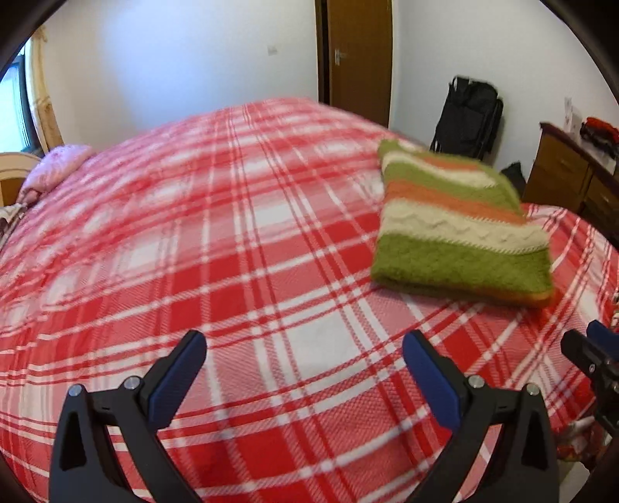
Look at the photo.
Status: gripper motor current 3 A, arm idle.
Judge whether the surface at 229,91 lies more than 300 centimetres away from the camera. Answer yes or no.
No

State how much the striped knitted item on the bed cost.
I can't tell from the photo how much the striped knitted item cost.

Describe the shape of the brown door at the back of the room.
Tall and rectangular

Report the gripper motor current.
3 A

Can you tell if the surface at 245,283 is closer to the camera than the surface at 339,180? Answer yes or no.
Yes

I want to know how far the bed cover at 217,248 is from the camera.
22.9 centimetres

What's the depth of the surface at 394,351 in this frame?
14.9 centimetres

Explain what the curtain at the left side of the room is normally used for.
It is normally used to cover a window to block light or give privacy.

